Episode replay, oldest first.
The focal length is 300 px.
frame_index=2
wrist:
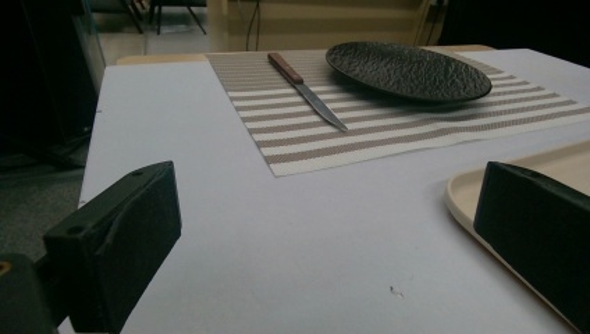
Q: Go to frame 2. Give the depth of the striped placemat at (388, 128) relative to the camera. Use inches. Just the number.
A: 11.8
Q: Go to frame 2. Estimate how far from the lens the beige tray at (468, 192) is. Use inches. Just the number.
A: 8.8
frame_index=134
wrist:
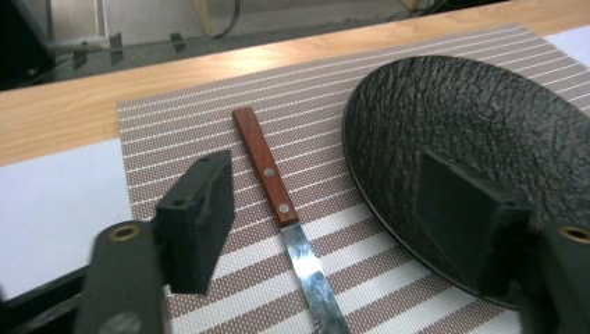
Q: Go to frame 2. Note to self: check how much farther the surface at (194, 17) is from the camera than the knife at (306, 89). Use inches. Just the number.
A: 113.3
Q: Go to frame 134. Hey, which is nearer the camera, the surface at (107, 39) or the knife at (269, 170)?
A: knife at (269, 170)
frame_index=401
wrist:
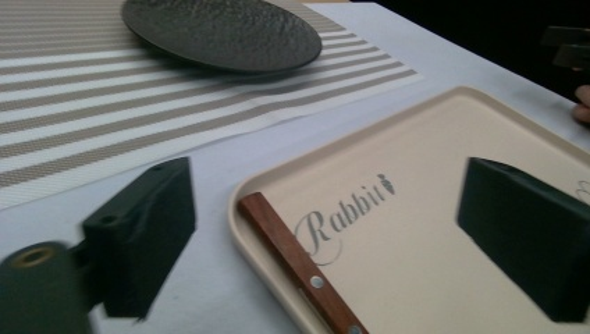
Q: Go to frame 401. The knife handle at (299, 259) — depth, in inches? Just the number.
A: 6.1
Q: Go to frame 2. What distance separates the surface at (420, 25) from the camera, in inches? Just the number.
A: 73.6
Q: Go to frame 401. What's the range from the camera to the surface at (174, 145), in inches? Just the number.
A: 8.2
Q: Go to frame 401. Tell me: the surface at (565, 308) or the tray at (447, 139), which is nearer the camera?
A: surface at (565, 308)
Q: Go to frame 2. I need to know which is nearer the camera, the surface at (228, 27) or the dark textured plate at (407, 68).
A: dark textured plate at (407, 68)
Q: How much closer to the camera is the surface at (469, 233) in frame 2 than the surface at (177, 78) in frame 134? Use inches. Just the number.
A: 3.4
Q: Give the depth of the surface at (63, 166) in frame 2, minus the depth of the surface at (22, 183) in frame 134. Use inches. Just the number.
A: 38.7
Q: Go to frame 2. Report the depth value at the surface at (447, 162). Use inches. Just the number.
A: 10.3
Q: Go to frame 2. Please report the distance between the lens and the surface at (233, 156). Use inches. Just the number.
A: 9.4
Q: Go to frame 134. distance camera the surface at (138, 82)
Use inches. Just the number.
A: 10.8
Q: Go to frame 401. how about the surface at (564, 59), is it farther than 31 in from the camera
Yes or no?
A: No
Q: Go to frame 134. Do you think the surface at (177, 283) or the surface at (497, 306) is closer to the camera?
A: surface at (177, 283)
